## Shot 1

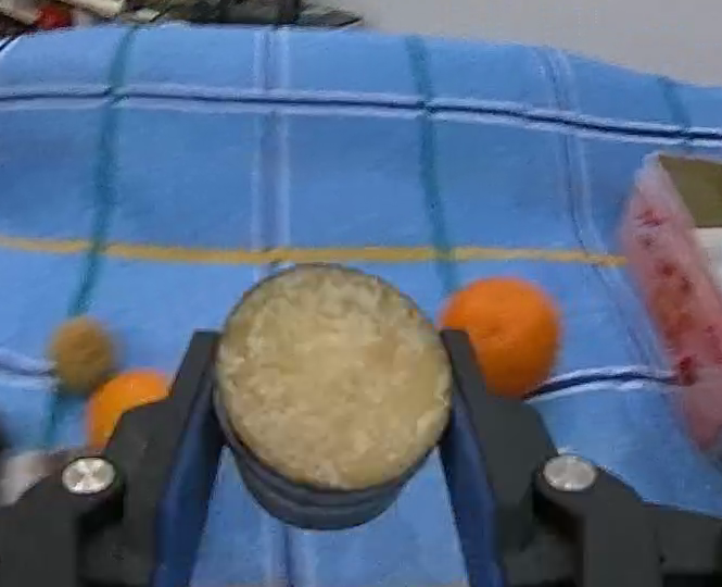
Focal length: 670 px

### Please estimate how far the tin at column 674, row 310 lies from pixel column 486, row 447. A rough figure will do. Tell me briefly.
212 millimetres or so.

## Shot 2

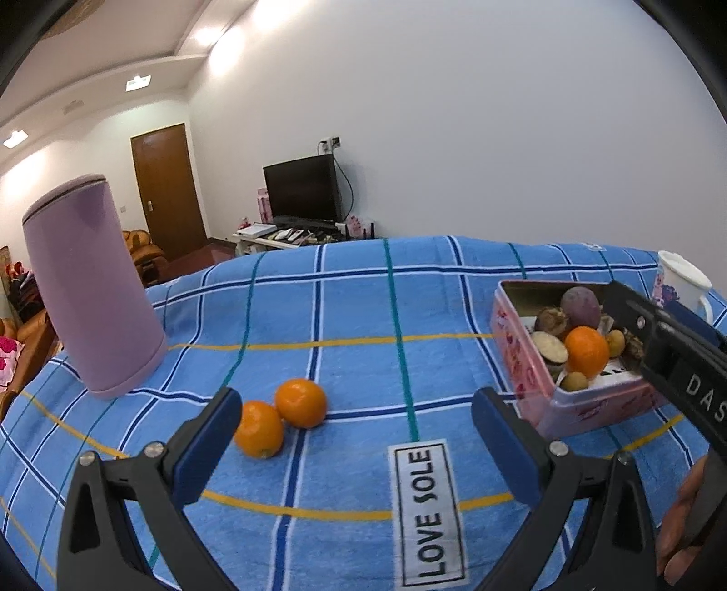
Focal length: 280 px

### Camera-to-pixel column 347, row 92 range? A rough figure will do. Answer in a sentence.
I'd say 1287 millimetres.

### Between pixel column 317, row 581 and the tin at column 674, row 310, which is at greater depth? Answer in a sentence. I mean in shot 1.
The more distant is the tin at column 674, row 310.

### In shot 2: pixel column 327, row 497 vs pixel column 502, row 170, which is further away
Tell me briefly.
Probably pixel column 502, row 170.

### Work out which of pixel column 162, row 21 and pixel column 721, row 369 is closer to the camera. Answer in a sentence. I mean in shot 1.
Pixel column 721, row 369 is the nearer one.

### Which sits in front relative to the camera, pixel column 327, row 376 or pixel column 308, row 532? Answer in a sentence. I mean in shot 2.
Pretty sure it's pixel column 308, row 532.

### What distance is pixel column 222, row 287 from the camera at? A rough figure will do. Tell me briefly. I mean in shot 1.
Somewhere near 273 millimetres.

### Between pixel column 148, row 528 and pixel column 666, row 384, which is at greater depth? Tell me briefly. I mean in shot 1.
Pixel column 666, row 384, I'd say.

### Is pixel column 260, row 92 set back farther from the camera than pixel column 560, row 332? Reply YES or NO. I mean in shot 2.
YES.

